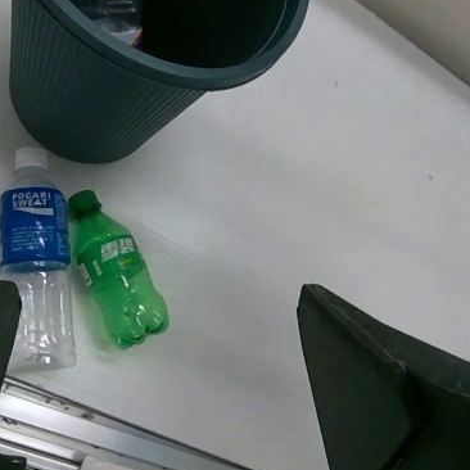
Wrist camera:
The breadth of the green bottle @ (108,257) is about 57 mm.
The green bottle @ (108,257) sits 475 mm from the camera.
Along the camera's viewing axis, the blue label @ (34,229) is 449 mm out.
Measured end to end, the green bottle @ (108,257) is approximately 158 mm.
